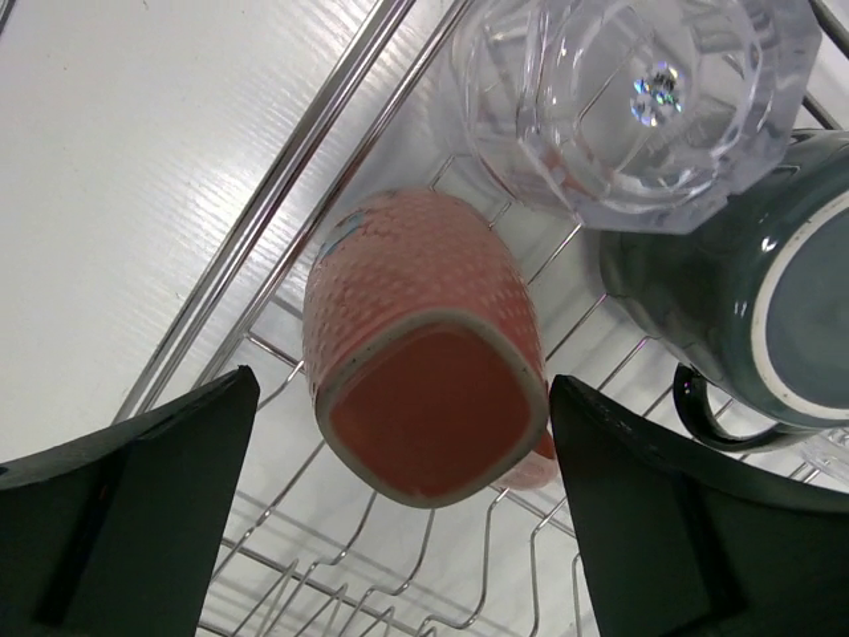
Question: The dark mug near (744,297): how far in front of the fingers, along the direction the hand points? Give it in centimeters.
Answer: About 1.1 cm along the axis.

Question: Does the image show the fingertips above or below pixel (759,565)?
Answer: The fingertips appear above pixel (759,565) in the image.

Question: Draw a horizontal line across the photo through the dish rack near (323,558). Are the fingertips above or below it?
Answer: The fingertips appear above the dish rack near (323,558) in the photo.

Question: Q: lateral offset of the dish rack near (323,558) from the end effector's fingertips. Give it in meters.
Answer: For the dish rack near (323,558): 0.053 m to the left.

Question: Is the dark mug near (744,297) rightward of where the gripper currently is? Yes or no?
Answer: yes

